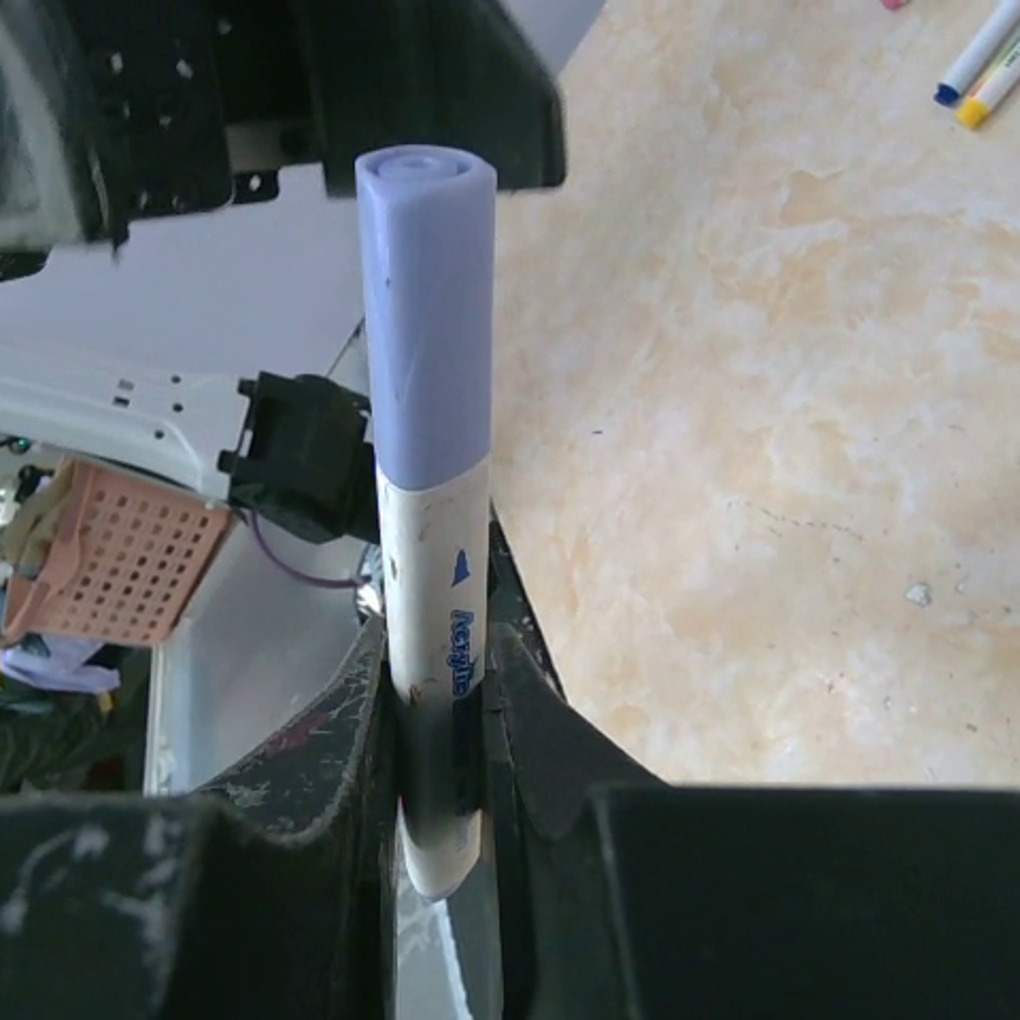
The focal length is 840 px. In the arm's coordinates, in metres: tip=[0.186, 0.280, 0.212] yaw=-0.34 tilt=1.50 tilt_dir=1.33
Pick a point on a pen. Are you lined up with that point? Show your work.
Pen: pixel (423, 196)
Spot straight below the gripper: (973, 803)
Offset right in the picture: about 0.074 m (as if seen from straight overhead; perspective puts the point's pixel left of the landing spot)
Offset up in the picture: about -0.007 m (as if seen from straight overhead; perspective puts the point's pixel above the landing spot)
Picture right, in the arm's axes = (cos(yaw), sin(yaw)) = (cos(-0.34), sin(-0.34)) = (0.943, -0.333)
Picture up, in the arm's axes = (-sin(yaw), cos(yaw)) = (0.333, 0.943)
Move = offset right * picture right + offset up * picture up = 0.074 * (0.943, -0.333) + (-0.007) * (0.333, 0.943) = (0.067, -0.031) m
Target = tip + move = (0.186, 0.280) + (0.067, -0.031) = (0.253, 0.249) m
Length of the move = sqrt(0.067^2 + (-0.031)^2) = 0.074 m
Lined up (within 0.02 m)? 0.074 >= 0.02, so no
